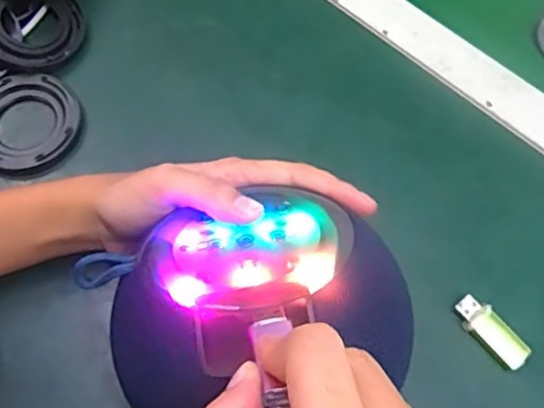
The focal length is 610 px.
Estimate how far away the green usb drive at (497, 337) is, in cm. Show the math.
Opposite edges: (460, 299), (524, 364)
Physical size ≈ 5.2 cm
Size in pixels = √((524 - 460)² + (364 - 299)²) = 91 px
Depth = focal length × physical size / size in pixels = 610 × 5.2 / 91 = 34.9 cm
